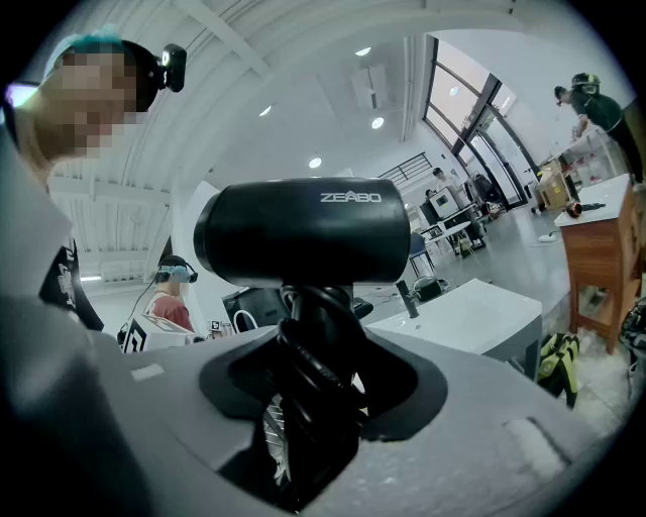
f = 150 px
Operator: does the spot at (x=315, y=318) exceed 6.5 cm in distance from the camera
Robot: yes
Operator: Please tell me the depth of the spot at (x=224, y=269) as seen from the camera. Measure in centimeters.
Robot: 9.3 cm
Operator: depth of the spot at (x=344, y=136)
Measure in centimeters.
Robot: 460.9 cm
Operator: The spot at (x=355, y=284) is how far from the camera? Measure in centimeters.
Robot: 9.8 cm
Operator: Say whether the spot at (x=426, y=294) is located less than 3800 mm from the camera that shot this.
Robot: yes
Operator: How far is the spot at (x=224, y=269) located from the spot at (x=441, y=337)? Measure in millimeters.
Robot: 627 mm
